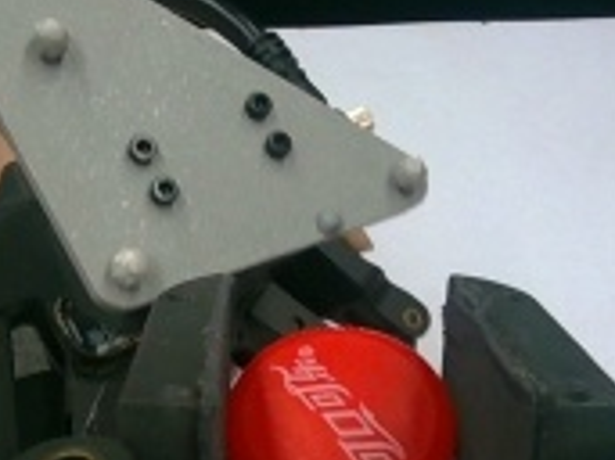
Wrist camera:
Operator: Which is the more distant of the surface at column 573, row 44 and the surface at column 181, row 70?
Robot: The surface at column 573, row 44
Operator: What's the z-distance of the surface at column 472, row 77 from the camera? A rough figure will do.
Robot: 0.51 metres
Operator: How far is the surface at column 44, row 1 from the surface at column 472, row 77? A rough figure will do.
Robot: 0.42 metres
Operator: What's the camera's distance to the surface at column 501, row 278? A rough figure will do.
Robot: 0.39 metres
